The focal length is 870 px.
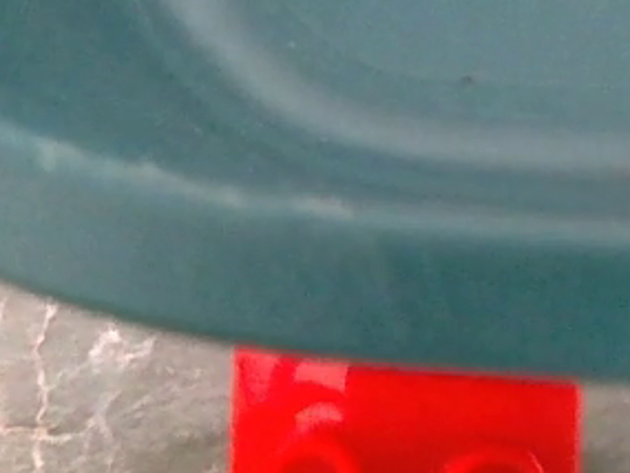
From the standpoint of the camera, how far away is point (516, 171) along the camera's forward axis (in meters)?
0.09

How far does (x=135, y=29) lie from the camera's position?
0.09 m

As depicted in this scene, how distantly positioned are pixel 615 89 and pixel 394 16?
2.5cm

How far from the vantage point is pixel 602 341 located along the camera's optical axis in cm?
3.4

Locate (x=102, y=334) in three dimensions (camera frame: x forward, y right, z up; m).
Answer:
(0.101, -0.024, -0.011)

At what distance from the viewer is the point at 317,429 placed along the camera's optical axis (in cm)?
7.5

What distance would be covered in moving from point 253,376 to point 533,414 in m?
0.03

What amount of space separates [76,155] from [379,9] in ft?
0.22

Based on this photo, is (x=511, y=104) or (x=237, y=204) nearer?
(x=237, y=204)

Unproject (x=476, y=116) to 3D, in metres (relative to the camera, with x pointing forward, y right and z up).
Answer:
(0.092, 0.018, 0.013)

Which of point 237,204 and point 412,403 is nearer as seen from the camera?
point 237,204

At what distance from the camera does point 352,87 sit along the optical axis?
95 mm

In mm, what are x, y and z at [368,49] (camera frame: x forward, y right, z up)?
(95, 6, 21)

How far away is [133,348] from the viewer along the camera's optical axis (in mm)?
101

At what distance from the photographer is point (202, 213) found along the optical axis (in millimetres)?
34

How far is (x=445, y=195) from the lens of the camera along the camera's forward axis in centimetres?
9.1

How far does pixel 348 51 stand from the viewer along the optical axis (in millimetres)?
95

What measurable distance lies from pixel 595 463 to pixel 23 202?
0.249 ft
